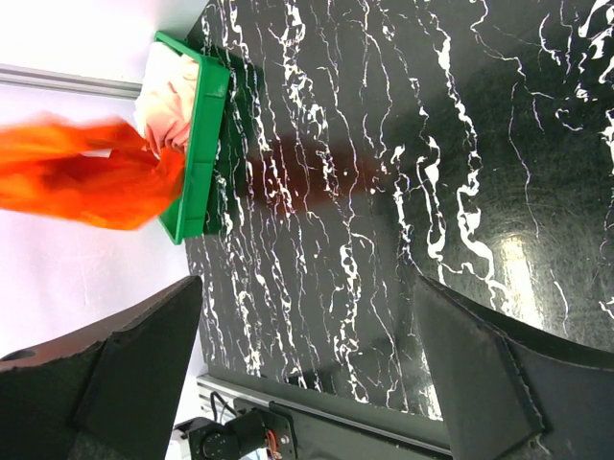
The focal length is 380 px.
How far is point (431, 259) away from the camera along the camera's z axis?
38.2 cm

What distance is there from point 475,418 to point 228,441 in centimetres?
61.2

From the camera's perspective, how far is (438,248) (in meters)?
0.374

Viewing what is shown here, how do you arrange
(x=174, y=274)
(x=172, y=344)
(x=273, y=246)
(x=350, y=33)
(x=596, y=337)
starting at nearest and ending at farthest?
(x=172, y=344)
(x=596, y=337)
(x=350, y=33)
(x=273, y=246)
(x=174, y=274)

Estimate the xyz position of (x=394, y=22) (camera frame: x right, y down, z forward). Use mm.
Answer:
(88, -221, 389)

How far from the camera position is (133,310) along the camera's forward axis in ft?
0.345

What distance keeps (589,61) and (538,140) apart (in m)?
0.060

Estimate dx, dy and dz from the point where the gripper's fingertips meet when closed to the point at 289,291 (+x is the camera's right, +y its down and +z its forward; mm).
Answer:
(-32, 70, 433)

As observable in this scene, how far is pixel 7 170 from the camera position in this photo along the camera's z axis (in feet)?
1.460

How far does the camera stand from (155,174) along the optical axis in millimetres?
625

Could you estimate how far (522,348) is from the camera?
77 millimetres

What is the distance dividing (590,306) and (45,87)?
1024mm

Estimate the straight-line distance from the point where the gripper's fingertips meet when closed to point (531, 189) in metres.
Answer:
0.245

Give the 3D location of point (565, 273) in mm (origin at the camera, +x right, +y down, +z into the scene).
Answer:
(199, 31, 291)

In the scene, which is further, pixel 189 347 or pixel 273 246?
pixel 273 246

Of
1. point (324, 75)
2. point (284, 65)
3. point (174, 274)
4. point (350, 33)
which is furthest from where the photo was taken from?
point (174, 274)

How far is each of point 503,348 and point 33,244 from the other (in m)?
0.919

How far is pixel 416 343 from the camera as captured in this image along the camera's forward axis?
40.6 cm

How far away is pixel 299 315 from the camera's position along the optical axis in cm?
56.5

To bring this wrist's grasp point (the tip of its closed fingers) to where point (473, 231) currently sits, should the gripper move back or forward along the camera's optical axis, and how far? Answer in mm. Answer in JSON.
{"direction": "forward", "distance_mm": 196}

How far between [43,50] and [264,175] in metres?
0.547

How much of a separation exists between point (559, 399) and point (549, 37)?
0.317m

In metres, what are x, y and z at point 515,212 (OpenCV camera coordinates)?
(0.173, -0.018, 0.315)

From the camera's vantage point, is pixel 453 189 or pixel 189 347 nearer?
pixel 189 347

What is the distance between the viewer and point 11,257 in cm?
74.1

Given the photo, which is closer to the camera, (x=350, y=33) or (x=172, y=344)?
(x=172, y=344)

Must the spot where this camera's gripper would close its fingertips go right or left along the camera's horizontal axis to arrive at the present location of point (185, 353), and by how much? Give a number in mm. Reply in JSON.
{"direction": "left", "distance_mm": 41}
